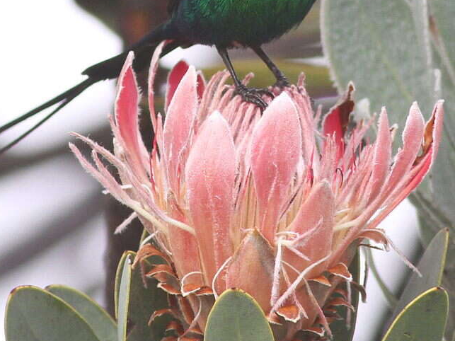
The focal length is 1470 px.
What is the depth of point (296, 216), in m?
0.461
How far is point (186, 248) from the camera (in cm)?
46.4
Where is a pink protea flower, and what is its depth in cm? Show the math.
Pixel: (255, 199)
Edge pixels: (82, 165), (379, 221)
Size in the image = √((379 − 82)² + (221 − 165)²) = 302 px
Physical size ≈ 9.6 cm
Depth = focal length × physical size ÷ size in the image = 1470 × 9.6 ÷ 302 = 46.7 cm
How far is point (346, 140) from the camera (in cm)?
49.8
